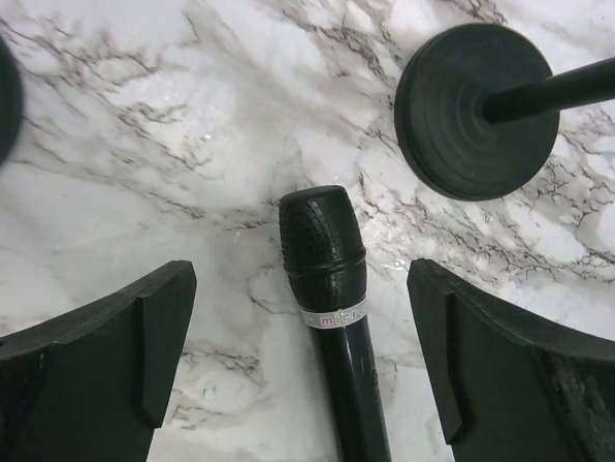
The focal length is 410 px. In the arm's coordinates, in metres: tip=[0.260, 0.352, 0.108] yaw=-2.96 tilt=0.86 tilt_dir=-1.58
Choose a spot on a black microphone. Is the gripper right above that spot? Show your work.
Black microphone: at (320, 234)
Going straight down, the gripper lands at: (277, 248)
Error right in the picture ≈ 0.019 m
Error up in the picture ≈ 0.009 m
Picture right, in the arm's axes = (cos(yaw), sin(yaw)) = (cos(-2.96), sin(-2.96)) = (-0.984, -0.181)
Picture up, in the arm's axes = (-sin(yaw), cos(yaw)) = (0.181, -0.984)
Move = error right × picture right + error up × picture up = 0.019 × (-0.984, -0.181) + 0.009 × (0.181, -0.984) = (-0.017, -0.012) m
New position = tip + move = (0.260, 0.352) + (-0.017, -0.012) = (0.243, 0.340) m
Length of the move = √((-0.017)² + (-0.012)²) = 0.021 m
Lined up (within 0.02 m)? 0.021 ≥ 0.02, so no
